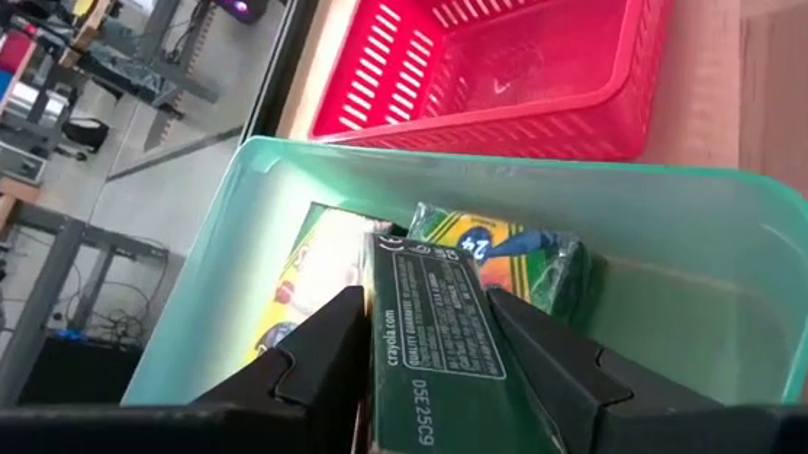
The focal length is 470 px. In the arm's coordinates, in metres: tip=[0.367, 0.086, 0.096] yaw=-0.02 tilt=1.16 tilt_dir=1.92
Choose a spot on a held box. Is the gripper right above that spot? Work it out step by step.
Held box: at (433, 361)
Where the gripper would land: (432, 312)
Error right in the picture: about 0.011 m
Error up in the picture: about -0.021 m
Picture right, in the arm's axes = (cos(yaw), sin(yaw)) = (cos(-0.02), sin(-0.02)) = (1.000, -0.020)
Picture up, in the arm's axes = (-sin(yaw), cos(yaw)) = (0.020, 1.000)
Move = error right * picture right + error up * picture up = 0.011 * (1.000, -0.020) + (-0.021) * (0.020, 1.000) = (0.011, -0.021) m
Goal = tip + move = (0.367, 0.086) + (0.011, -0.021) = (0.378, 0.065) m
Distance to move = sqrt(0.011^2 + (-0.021)^2) = 0.024 m
Lined up (within 0.02 m)? 0.024 >= 0.02, so no
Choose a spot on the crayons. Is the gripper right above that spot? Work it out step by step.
Crayons: at (505, 257)
Where the gripper would land: (432, 312)
Error right in the picture: about 0.000 m
Error up in the picture: about 0.041 m
Picture right, in the arm's axes = (cos(yaw), sin(yaw)) = (cos(-0.02), sin(-0.02)) = (1.000, -0.020)
Picture up, in the arm's axes = (-sin(yaw), cos(yaw)) = (0.020, 1.000)
Move = error right * picture right + error up * picture up = 0.000 * (1.000, -0.020) + 0.041 * (0.020, 1.000) = (0.001, 0.041) m
Goal = tip + move = (0.367, 0.086) + (0.001, 0.041) = (0.368, 0.127) m
Distance to move = sqrt(0.001^2 + 0.041^2) = 0.041 m
Lined up (within 0.02 m)? 0.041 >= 0.02, so no
